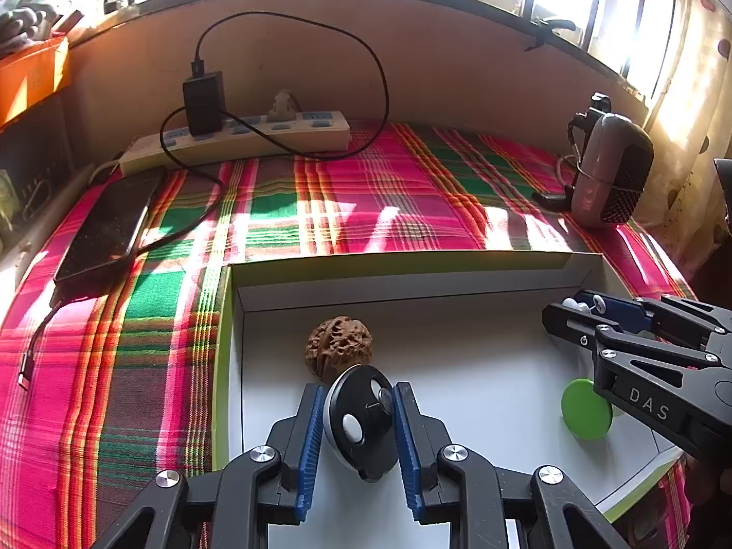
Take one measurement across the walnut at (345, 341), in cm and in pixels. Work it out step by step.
Actual size ≈ 3.0 cm
Endpoints: (306, 364), (368, 329)
Size in pixels = √((368 - 306)² + (364 - 329)²) = 71 px
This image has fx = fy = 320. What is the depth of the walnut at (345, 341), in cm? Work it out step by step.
Distance = focal length × actual size / size in pixels = 320 × 3.0 / 71 = 13.5 cm
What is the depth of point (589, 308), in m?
0.154
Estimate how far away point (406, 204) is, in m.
0.243
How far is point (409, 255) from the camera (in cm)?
15.1
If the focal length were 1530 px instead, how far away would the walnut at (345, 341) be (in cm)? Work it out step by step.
Distance = focal length × actual size / size in pixels = 1530 × 3.0 / 71 = 64.6 cm
